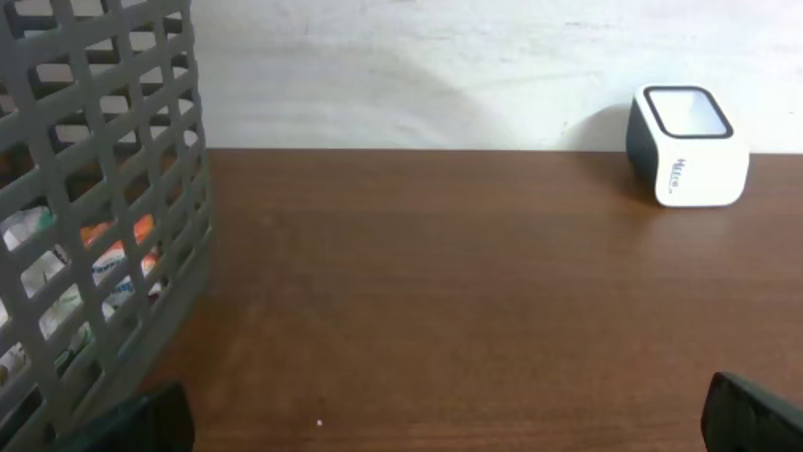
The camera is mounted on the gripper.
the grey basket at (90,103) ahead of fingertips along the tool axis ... 12 centimeters
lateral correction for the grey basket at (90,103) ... left
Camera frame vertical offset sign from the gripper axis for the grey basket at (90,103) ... up
